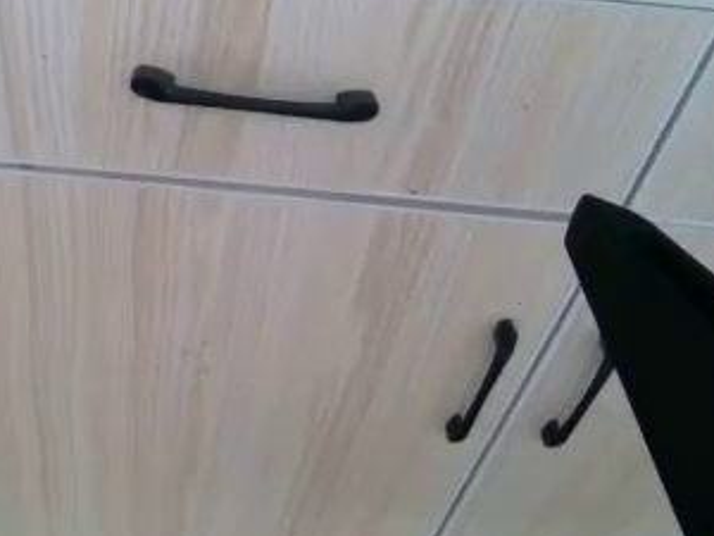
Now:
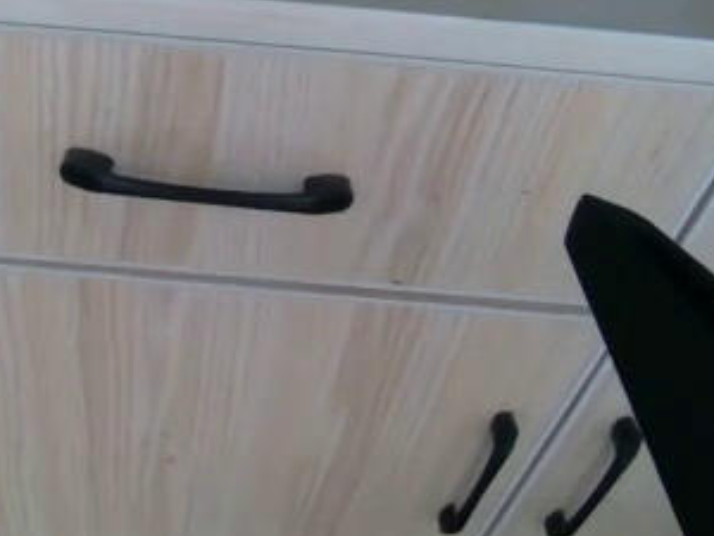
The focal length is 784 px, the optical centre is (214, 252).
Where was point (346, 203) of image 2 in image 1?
[371, 115]
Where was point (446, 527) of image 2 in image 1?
[452, 436]
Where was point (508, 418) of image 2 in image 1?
[509, 325]
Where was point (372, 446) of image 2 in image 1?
[388, 354]
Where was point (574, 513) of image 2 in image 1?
[566, 418]
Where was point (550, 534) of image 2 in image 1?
[546, 442]
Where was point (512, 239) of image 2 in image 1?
[513, 150]
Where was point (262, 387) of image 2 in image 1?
[293, 295]
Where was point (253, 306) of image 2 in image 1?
[288, 215]
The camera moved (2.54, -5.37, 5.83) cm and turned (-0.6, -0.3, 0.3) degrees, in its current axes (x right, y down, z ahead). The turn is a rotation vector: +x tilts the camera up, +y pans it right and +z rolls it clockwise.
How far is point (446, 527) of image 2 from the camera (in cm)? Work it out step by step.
Match in image 1: (452, 436)
Lens distortion: small
Corrected for the turn = (452, 436) rotated by (0.6, 0.3, -0.3) degrees = (457, 426)
Disparity in y = 426 - 527 = -101 px
Pixels from centre = 426 - 252 = 174 px
Depth = (focal length × move down - pixels from centre × move ahead) / disparity = (784 × (-5.37) - 174 × 5.83) / (-101) = (-4210.08 - 1014.42) / (-101) = -5224.5 / (-101) = 51.7 cm
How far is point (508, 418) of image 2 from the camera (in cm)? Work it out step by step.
Match in image 1: (509, 325)
Lens distortion: small
Corrected for the turn = (509, 325) rotated by (0.6, 0.3, -0.3) degrees = (514, 315)
Disparity in y = 315 - 418 = -103 px
Pixels from centre = 315 - 252 = 63 px
Depth = (focal length × move down - pixels from centre × move ahead) / disparity = (784 × (-5.37) - 63 × 5.83) / (-103) = (-4210.08 - 367.29) / (-103) = -4577.37 / (-103) = 44.4 cm
